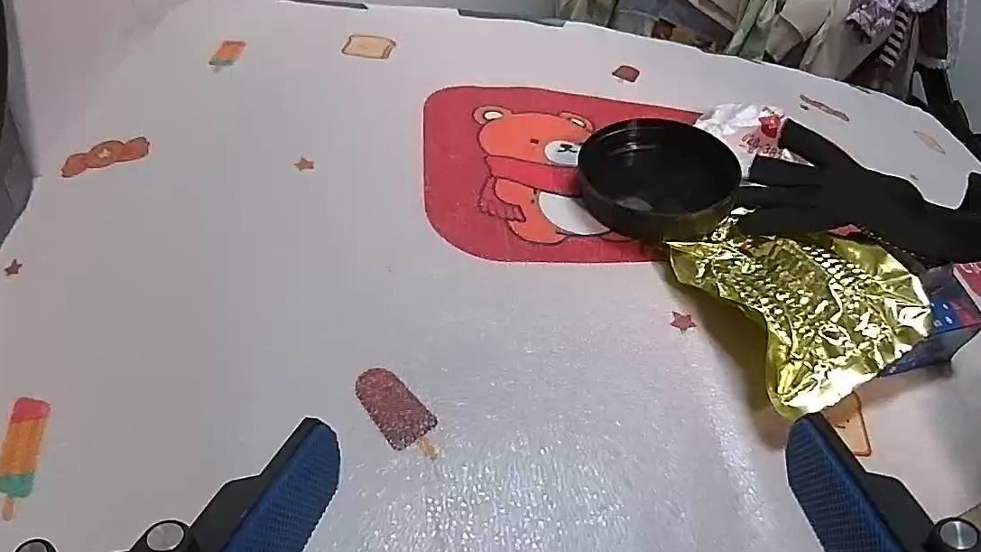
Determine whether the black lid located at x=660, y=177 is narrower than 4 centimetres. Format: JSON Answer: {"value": false}
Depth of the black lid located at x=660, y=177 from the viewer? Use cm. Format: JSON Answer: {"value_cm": 32.4}
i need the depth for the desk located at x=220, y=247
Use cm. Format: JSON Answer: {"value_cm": 22.9}
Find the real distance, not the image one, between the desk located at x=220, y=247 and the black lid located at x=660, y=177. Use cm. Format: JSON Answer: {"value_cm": 24.4}
